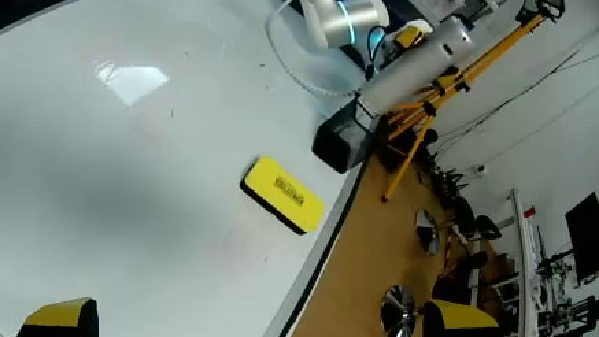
| the yellow rectangular whiteboard eraser near (285, 197) long side (centimetres) | 11.2 |
| camera range to the yellow rectangular whiteboard eraser near (285, 197) (centimetres) | 35.9 |
